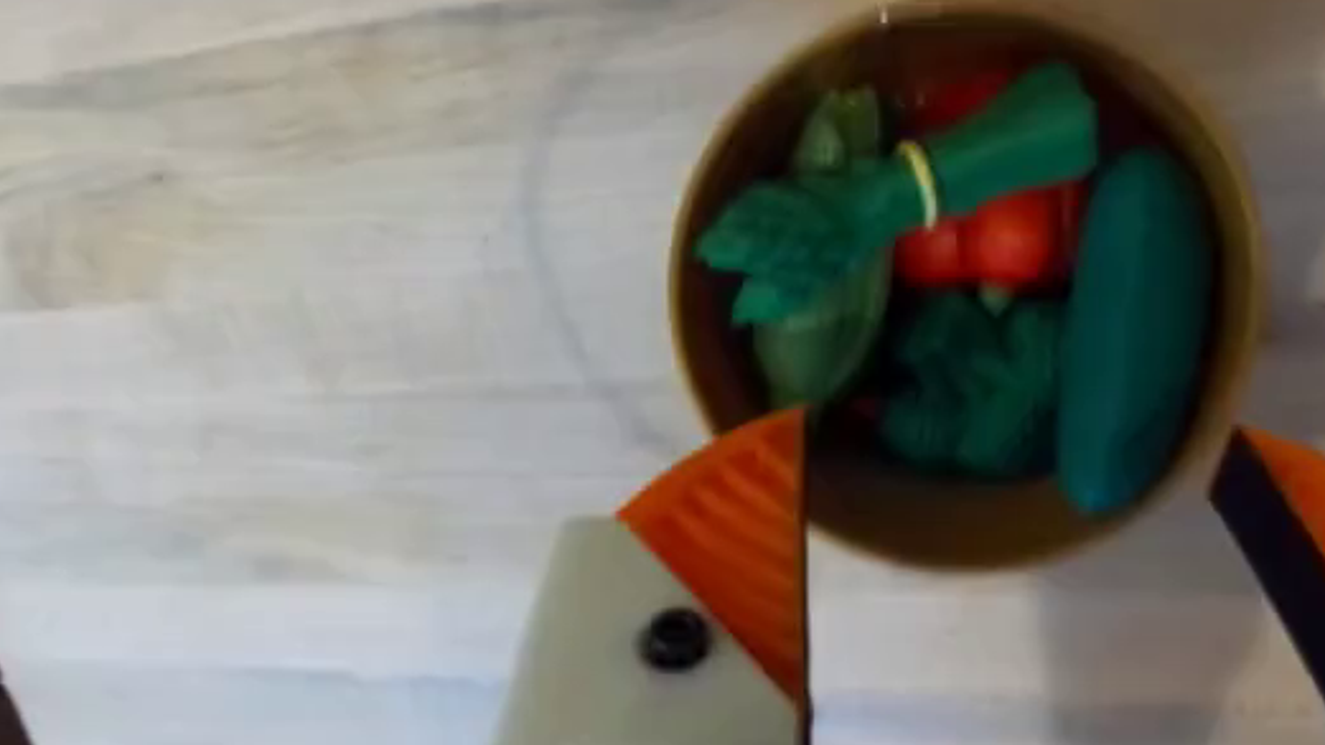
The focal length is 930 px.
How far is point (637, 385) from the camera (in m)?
0.35
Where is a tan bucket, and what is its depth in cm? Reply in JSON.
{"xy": [960, 283], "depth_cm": 24.9}
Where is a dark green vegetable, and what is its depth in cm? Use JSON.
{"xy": [1135, 319], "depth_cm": 21.4}
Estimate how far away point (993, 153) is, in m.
0.21
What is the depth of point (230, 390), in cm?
39.9
